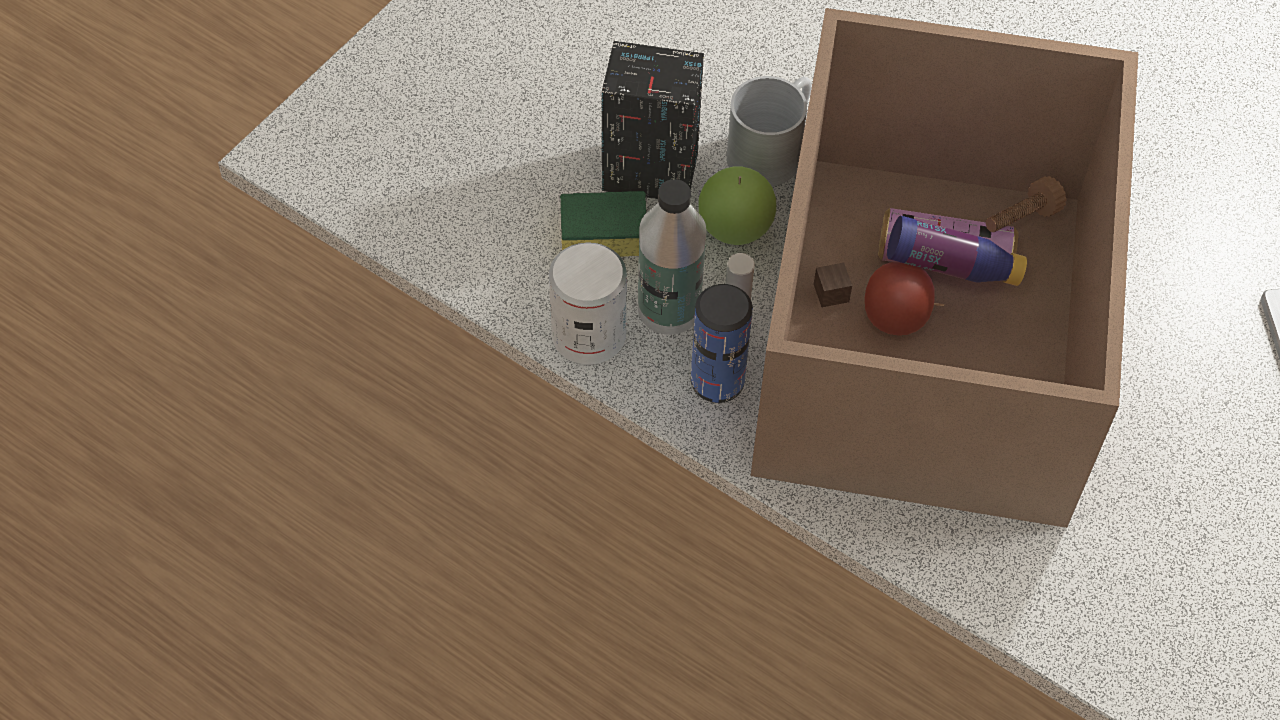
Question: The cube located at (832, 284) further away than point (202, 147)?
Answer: no

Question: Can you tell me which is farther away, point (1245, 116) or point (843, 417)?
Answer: point (1245, 116)

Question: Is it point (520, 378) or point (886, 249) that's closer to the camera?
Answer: point (886, 249)

